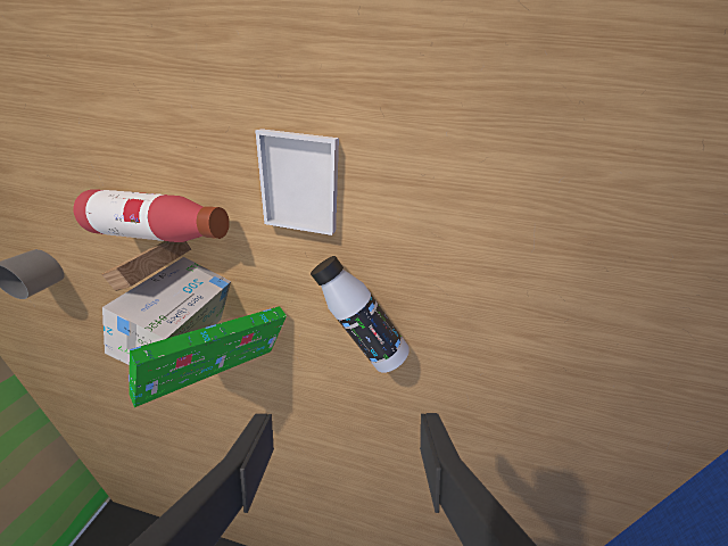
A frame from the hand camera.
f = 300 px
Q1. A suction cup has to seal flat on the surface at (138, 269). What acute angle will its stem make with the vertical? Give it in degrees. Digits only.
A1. 90

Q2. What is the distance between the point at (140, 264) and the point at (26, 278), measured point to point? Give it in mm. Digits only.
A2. 222

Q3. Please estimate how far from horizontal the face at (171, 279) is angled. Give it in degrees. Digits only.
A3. 90

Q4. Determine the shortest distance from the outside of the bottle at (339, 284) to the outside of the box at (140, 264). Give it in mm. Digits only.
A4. 152

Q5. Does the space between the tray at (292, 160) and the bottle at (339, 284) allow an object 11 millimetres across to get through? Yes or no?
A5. yes

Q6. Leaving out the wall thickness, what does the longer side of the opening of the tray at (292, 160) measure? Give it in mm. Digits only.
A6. 77

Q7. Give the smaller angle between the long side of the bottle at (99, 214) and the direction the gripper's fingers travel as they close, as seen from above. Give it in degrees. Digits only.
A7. 1

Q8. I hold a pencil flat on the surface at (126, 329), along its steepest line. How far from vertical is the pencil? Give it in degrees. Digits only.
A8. 90

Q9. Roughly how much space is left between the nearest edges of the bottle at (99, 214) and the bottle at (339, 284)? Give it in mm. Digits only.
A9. 94

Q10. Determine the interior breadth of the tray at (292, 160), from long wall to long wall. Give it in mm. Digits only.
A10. 62

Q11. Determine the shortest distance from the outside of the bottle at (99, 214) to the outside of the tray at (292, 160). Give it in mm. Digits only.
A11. 40

